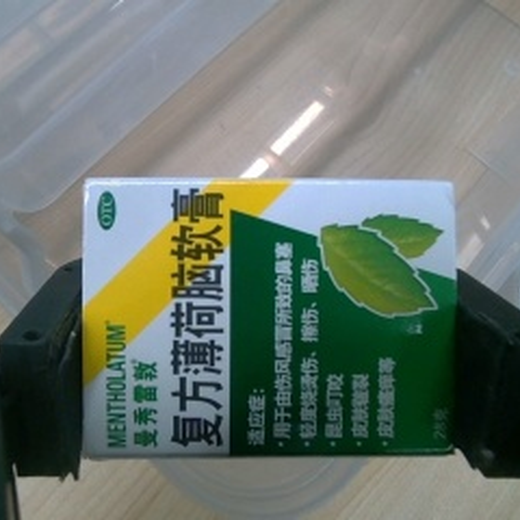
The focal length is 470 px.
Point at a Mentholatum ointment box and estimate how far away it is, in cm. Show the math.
Pixel: (269, 287)
Edges: (83, 318), (451, 318)
Span in the image = 451 − 83 = 368 px
Real span ≈ 6.1 cm
Distance = focal length × real span ÷ span in the image = 470 × 6.1 ÷ 368 = 7.8 cm
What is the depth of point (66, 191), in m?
0.248
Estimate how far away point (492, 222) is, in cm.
25.2
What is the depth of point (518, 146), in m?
0.264
